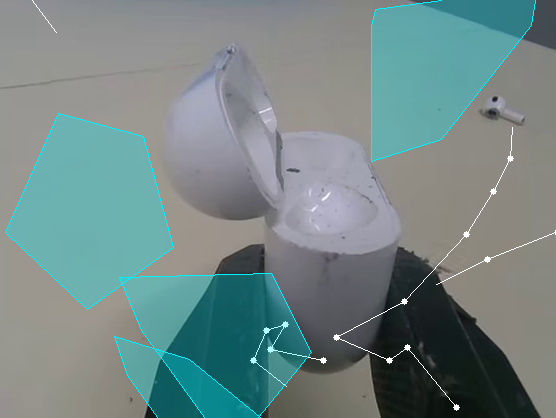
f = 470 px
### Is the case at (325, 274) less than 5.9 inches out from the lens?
Yes.

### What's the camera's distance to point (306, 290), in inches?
Point (306, 290) sits about 2.7 inches away.

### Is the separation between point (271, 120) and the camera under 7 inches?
Yes.

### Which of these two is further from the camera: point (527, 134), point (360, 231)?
Point (527, 134) is farther.

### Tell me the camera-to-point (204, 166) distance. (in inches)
It's 2.6 inches away.

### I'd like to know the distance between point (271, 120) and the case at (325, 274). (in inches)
The distance is about 1.3 inches.

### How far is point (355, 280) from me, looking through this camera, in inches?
I'd say 2.6 inches.

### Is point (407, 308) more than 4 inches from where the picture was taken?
No.

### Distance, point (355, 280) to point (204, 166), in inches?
Best guess: 1.1 inches.

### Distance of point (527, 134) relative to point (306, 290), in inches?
I'd say 12.0 inches.

